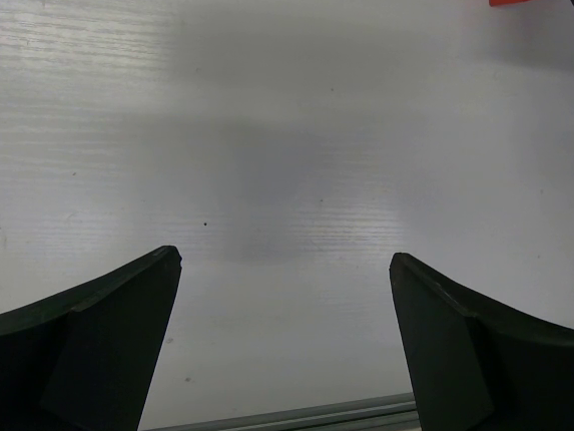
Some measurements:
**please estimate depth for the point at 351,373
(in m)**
0.326 m

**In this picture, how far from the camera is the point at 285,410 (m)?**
0.324 m

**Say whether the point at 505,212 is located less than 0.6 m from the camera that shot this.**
yep

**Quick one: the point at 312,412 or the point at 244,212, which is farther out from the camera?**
the point at 312,412

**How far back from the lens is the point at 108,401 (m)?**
0.099 m

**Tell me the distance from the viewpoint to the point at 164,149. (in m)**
0.227 m

